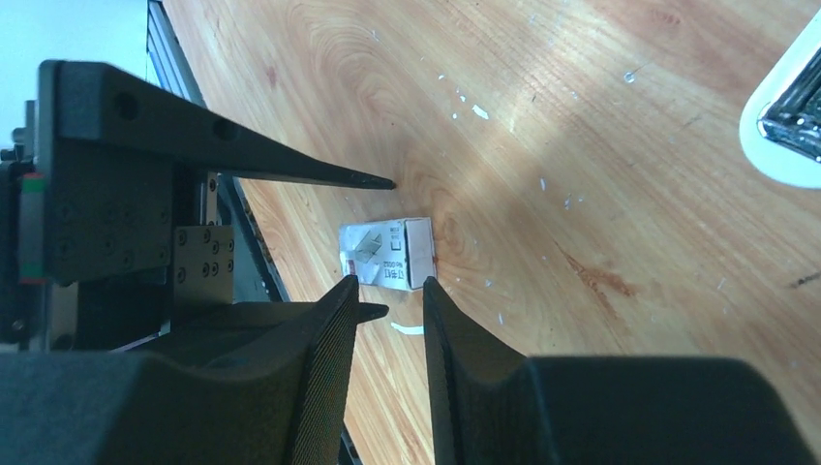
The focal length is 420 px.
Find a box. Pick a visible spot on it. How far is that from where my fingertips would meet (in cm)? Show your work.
Where the fingertips would meet: at (390, 285), depth ≈ 14.9 cm
Box: at (387, 254), depth ≈ 18.5 cm
Ahead = object depth - fingertip depth = 18.5 - 14.9 = 3.6 cm
Right of the fingertips ≈ -0.3 cm
Down from the fingertips ≈ -0.9 cm
Total distance = sqrt(ahead^2 + right^2 + down^2) = sqrt(3.6^2 + (-0.3)^2 + (-0.9)^2) = 3.7 cm
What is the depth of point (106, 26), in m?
0.584
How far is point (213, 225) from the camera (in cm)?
19.0
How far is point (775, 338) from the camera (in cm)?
9.7
